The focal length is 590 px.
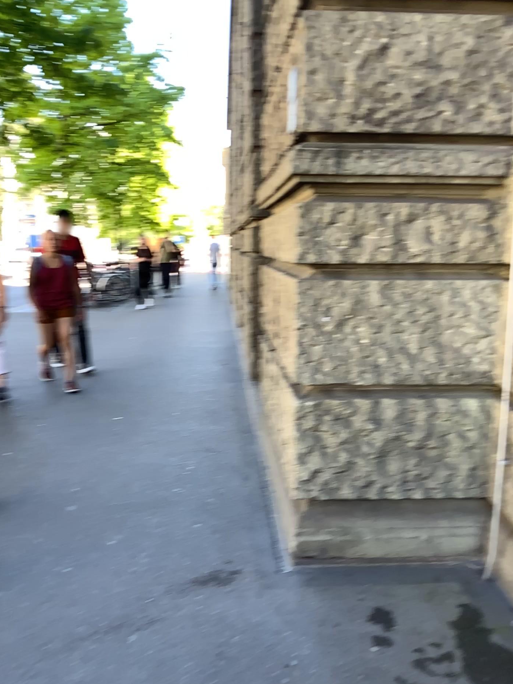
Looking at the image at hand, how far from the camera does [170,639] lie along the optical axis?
6.87 ft

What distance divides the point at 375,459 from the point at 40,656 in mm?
1468

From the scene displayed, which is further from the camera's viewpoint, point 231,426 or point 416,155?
point 231,426

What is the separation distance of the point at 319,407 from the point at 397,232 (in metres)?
0.79

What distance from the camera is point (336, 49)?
2.26 m

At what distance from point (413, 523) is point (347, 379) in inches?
28.7

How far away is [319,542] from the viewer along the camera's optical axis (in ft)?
8.48

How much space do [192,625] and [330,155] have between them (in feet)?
6.09

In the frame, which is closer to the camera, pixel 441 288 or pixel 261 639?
pixel 261 639

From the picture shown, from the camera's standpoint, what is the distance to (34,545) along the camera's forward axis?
106 inches

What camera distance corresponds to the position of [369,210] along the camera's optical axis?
7.74ft

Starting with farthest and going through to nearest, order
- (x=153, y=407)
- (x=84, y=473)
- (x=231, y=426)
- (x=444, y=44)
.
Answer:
(x=153, y=407) > (x=231, y=426) > (x=84, y=473) > (x=444, y=44)

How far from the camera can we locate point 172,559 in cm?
261

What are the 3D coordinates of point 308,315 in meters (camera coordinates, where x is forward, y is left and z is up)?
(2.42, -0.21, 0.11)

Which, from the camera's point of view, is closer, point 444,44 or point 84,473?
point 444,44

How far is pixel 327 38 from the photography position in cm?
225

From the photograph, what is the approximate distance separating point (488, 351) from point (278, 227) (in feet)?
3.37

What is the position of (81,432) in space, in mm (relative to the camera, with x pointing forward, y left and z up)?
(4319, 1281, -660)

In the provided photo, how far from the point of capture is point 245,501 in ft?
10.5

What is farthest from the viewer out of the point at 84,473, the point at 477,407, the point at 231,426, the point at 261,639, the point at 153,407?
the point at 153,407

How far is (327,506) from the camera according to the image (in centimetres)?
259

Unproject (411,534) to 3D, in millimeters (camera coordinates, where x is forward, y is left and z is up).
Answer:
(2612, -683, -851)

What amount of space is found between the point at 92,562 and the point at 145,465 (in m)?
1.15
